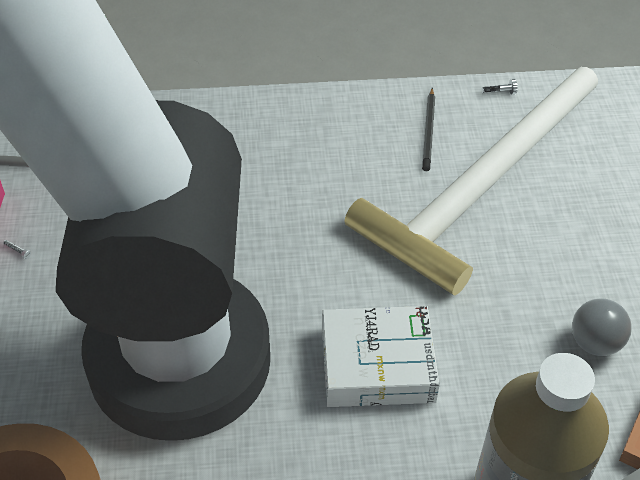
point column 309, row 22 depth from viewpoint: 250.7 cm
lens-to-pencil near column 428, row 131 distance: 88.0 cm
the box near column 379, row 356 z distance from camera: 70.0 cm
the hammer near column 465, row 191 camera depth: 80.8 cm
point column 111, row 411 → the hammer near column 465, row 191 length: 33.7 cm
